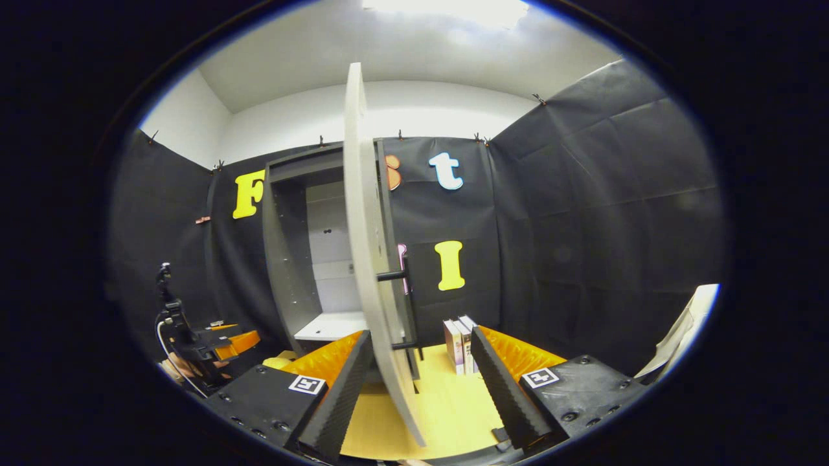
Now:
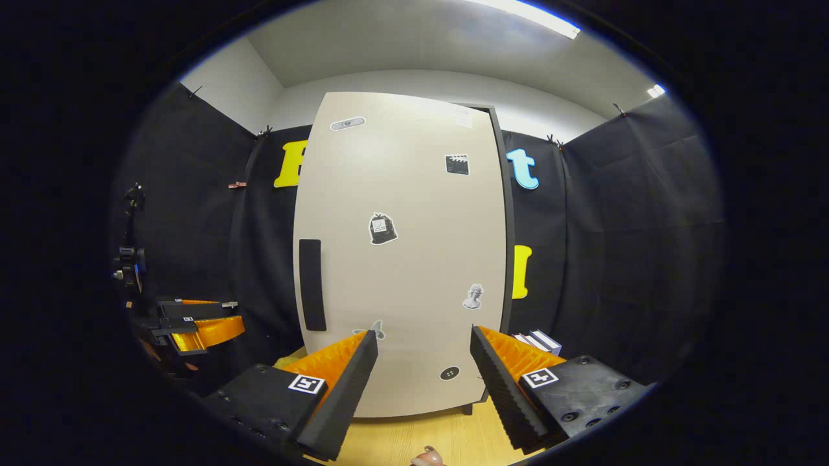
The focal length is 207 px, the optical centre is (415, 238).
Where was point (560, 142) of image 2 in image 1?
[487, 138]
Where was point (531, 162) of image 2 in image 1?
[455, 163]
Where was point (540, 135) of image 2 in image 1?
[466, 135]
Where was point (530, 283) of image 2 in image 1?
[466, 273]
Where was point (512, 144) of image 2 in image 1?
[436, 149]
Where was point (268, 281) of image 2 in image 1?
[244, 300]
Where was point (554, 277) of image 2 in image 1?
[491, 265]
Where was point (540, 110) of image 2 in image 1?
[468, 110]
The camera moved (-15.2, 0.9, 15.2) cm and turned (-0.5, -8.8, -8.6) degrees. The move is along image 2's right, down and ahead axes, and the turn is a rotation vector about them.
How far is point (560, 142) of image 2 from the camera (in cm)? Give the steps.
In image 1: (487, 138)
Lens distortion: too large to triangulate
Estimated depth ≈ 101.9 cm
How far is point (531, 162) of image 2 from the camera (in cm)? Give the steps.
In image 1: (455, 163)
Lens distortion: too large to triangulate
Estimated depth ≈ 94.1 cm
